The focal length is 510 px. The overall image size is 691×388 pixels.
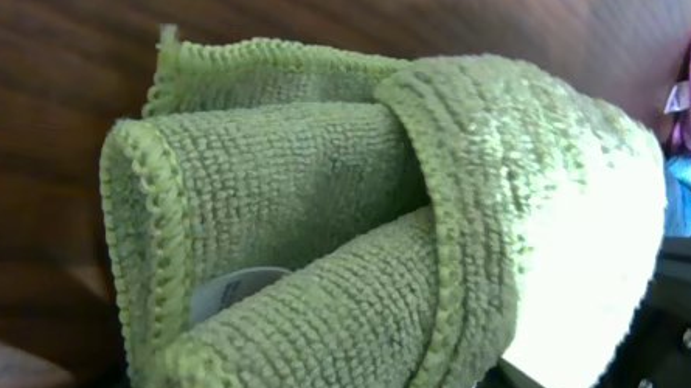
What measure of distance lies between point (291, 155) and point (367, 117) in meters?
0.018

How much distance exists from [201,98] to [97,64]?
17 mm

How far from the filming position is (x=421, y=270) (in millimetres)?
79

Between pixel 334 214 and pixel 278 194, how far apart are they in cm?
1.3

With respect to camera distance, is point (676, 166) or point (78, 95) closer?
point (78, 95)

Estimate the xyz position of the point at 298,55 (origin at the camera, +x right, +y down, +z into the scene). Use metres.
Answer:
(-0.009, -0.025, 0.090)

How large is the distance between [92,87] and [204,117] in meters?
0.017

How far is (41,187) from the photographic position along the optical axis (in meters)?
0.069

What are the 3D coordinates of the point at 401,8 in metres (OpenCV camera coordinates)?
(0.013, -0.042, 0.117)

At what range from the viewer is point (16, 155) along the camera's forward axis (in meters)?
0.065

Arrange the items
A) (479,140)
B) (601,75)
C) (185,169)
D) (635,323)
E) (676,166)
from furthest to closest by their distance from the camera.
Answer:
(676,166), (601,75), (635,323), (479,140), (185,169)

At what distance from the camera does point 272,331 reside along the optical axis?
0.216ft

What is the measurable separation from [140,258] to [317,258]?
0.092 ft

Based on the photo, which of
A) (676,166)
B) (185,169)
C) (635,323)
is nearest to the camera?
(185,169)

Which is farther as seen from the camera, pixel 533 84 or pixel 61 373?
pixel 533 84

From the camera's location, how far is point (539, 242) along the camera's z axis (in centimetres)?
9.2

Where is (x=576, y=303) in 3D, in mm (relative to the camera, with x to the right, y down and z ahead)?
(50, 24, 113)

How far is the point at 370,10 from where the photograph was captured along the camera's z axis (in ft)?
0.360

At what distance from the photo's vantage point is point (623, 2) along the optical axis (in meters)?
0.232

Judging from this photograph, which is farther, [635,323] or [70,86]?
[635,323]

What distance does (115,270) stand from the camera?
7.6 centimetres

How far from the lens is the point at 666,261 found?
0.155 metres
